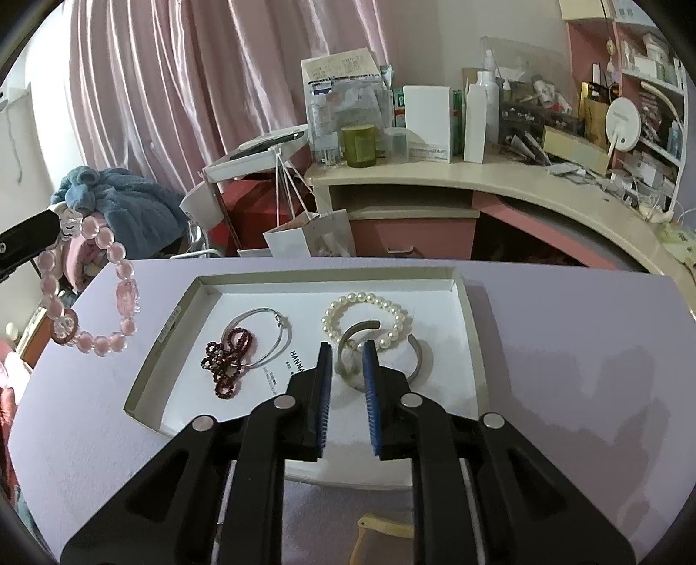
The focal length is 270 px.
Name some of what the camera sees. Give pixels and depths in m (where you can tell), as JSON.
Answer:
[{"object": "grey metal cuff", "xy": [418, 348], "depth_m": 0.209}, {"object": "thin silver bangle", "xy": [272, 343]}, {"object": "pearl bracelet", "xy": [364, 320]}, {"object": "paper bag", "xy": [311, 237], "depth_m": 0.569}, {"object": "tray", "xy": [442, 319], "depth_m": 0.228}, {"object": "cluttered desk", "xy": [479, 174], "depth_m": 0.503}]

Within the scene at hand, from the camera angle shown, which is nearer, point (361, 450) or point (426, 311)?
point (361, 450)

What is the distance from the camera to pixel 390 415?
0.073 m

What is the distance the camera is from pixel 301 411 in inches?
2.97

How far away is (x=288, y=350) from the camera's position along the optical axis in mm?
229

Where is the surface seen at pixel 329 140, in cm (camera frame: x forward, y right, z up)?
(54.9, -4.2, 32.4)

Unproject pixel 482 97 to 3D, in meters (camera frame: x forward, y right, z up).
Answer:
(0.433, 0.298, 0.412)

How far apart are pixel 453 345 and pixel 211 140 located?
3.318 ft

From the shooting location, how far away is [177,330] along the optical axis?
25.0 cm

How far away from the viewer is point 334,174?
1.832ft

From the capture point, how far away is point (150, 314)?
0.974ft

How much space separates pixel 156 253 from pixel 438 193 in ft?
3.388

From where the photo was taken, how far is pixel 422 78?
666 mm

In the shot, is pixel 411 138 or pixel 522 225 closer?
pixel 522 225

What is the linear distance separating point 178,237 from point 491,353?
1.182 meters

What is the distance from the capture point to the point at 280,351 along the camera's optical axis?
0.753 feet

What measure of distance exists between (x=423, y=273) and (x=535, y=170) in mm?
551

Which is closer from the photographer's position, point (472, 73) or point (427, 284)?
point (427, 284)
